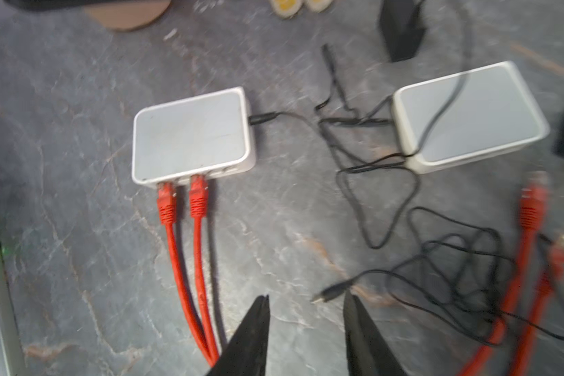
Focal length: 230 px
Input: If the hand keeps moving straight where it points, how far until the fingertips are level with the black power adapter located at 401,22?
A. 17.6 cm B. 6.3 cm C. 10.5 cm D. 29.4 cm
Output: A.
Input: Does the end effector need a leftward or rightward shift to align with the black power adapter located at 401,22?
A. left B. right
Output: B.
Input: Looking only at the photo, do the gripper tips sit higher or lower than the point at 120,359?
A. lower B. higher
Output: B.
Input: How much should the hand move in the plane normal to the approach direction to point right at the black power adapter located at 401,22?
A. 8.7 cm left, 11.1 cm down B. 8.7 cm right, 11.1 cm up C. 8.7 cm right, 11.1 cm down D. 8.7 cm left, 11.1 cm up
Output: B.
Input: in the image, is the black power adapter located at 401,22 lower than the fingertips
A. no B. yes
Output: A.
